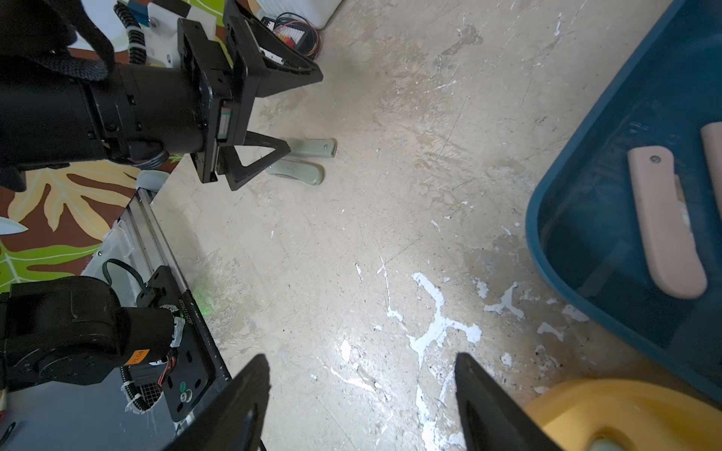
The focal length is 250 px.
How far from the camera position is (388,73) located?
1.046 feet

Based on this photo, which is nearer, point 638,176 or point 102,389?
point 638,176

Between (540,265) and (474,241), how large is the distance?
82 mm

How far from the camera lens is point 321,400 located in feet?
0.806

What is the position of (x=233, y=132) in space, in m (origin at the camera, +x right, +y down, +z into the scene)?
(-0.095, -0.065, 0.192)

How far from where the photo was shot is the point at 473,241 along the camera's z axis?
0.226 m

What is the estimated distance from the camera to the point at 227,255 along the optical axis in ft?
1.155

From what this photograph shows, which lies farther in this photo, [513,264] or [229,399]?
[513,264]

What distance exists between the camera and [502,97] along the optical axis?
0.821 feet

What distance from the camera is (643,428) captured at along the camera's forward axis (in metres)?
0.154

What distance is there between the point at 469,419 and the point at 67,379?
351mm

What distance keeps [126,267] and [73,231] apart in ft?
0.633

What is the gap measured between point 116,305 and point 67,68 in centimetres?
25.0

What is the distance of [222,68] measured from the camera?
0.172 metres

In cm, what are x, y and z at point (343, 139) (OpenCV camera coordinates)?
(-2.0, -10.0, 32.0)

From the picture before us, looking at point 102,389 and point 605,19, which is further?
point 102,389

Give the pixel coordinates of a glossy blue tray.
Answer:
(546, 250)

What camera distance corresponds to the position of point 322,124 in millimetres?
342
